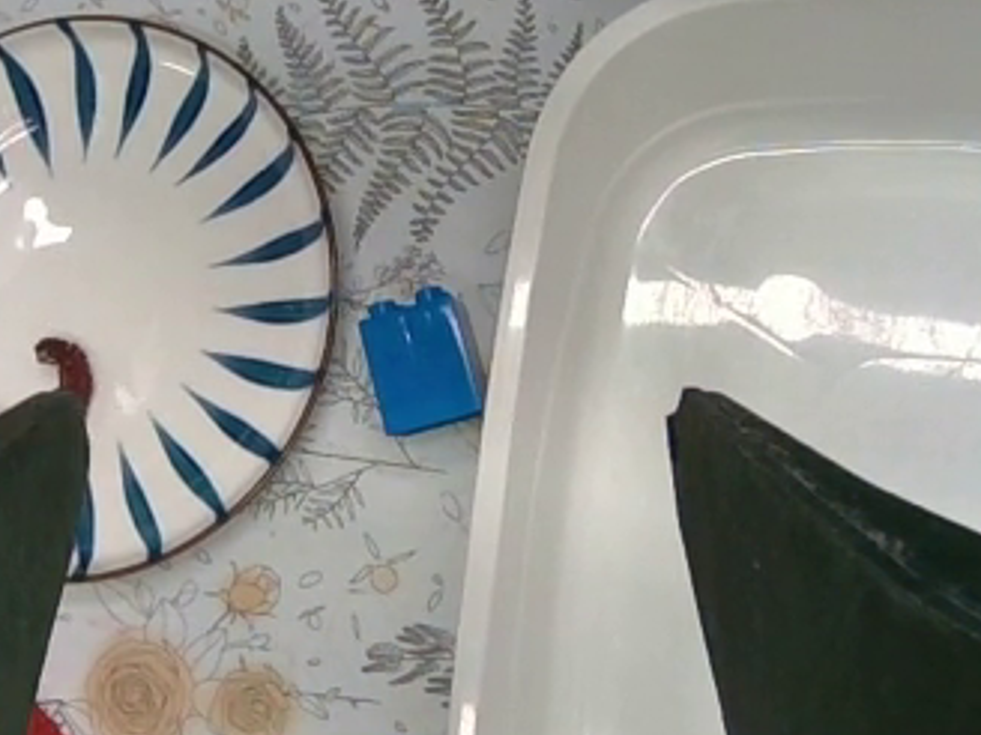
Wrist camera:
The blue block located at (423, 360) sits, compared with the plate located at (97, 186), to the right in the photo.
The plate located at (97, 186) is the target; the vertical direction the blue block located at (423, 360) needs to travel in the image is up.
